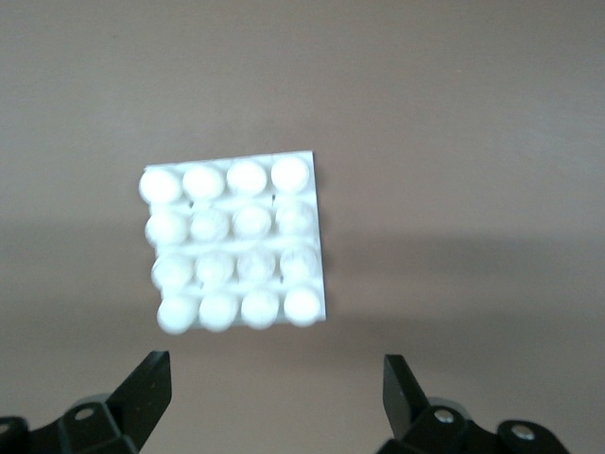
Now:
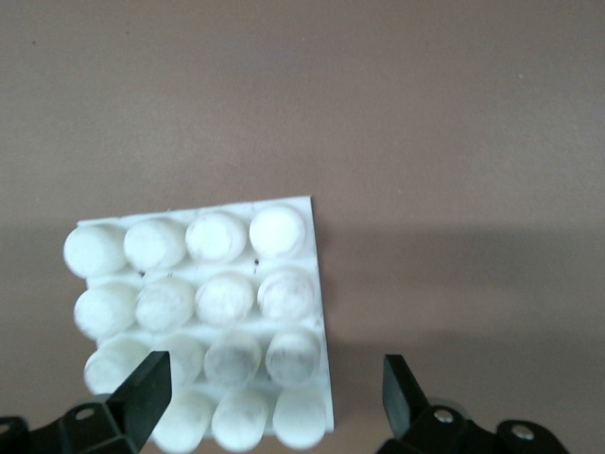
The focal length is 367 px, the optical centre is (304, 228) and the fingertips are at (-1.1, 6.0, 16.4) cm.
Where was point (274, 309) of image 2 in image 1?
[287, 226]
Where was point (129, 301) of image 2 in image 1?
[184, 221]
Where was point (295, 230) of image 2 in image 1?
[302, 172]
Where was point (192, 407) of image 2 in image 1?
[227, 297]
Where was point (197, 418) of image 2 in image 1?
[230, 305]
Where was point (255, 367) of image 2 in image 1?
[272, 269]
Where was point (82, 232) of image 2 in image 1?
[151, 172]
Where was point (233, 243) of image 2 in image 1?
[260, 181]
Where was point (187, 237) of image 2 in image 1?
[228, 176]
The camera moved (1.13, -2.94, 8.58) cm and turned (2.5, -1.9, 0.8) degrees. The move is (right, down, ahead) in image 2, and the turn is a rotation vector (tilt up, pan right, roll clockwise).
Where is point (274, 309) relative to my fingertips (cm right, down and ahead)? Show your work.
In image 1: (287, 226)
Lens distortion: small
With the camera's turn undone = (287, 226) rotated by (-2.5, 1.9, -0.8) degrees = (299, 242)
Shift in y = 242 − 309 = -67 px
Pixels from centre = 242 − 228 = 14 px
Depth = (focal length × move down − pixels from centre × move ahead) ÷ shift = (367 × (-2.94) − 14 × 8.58) ÷ (-67) = (-1078.98 − 120.12) ÷ (-67) = -1199.1 ÷ (-67) = 17.9 cm
Right of the camera = (x − centre x) × depth ÷ focal length = (274 − 304) × 17.9 ÷ 367 = -1.5 cm
Down from the camera = (y − centre y) × depth ÷ focal length = (309 − 228) × 17.9 ÷ 367 = 4.0 cm
Offset = (right, down, depth) − fingertips = (-1.5, 4.0, 17.9) − (-1.1, 6.0, 16.4) = (-0.4, -2.0, 1.5) cm
Between the fingers? no
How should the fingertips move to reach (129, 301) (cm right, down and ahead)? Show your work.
In image 1: (184, 221)
Lens distortion: small
With the camera's turn undone = (184, 221) rotated by (-2.5, 1.9, -0.8) degrees = (197, 239)
Shift in x = 197 − 129 = 68 px
Pixels from centre = 197 − 304 = -107 px
Depth = (focal length × move right − pixels from centre × move ahead) ÷ shift = (367 × 1.13 − (-107) × 8.58) ÷ 68 = (414.71 − (-918.06)) ÷ 68 = 1332.77 ÷ 68 = 19.6 cm
Right of the camera ≈ -9.5 cm
Down from the camera ≈ 3.9 cm
Offset = (right, down, depth) − fingertips = (-9.5, 3.9, 19.6) − (-1.1, 6.0, 16.4) = (-8.4, -2.1, 3.2) cm
Between the fingers? no
